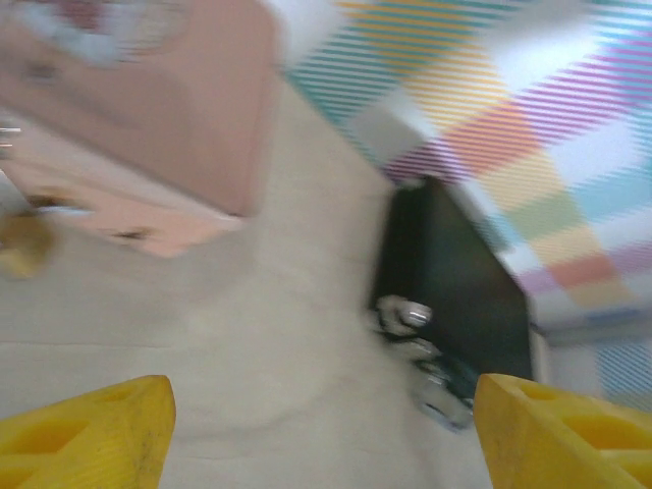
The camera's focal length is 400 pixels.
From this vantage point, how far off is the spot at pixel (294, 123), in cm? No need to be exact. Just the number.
42

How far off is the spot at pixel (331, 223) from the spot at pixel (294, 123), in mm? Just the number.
111

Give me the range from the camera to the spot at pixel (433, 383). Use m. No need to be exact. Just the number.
0.43

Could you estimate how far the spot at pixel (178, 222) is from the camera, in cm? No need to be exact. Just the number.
22

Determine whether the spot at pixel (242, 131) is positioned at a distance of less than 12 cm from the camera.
no

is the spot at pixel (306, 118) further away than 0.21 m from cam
yes

